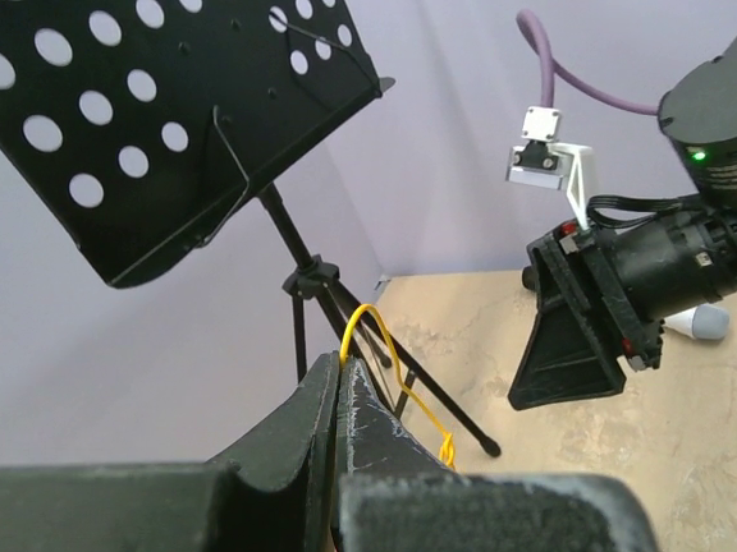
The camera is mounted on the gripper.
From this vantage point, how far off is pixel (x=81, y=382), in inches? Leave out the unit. 23
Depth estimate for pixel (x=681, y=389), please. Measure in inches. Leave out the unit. 24
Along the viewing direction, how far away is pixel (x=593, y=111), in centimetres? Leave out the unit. 73
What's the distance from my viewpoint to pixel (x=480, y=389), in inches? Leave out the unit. 28
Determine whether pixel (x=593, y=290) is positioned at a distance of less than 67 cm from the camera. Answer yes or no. Yes.
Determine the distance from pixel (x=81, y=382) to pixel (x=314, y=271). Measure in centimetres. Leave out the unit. 31
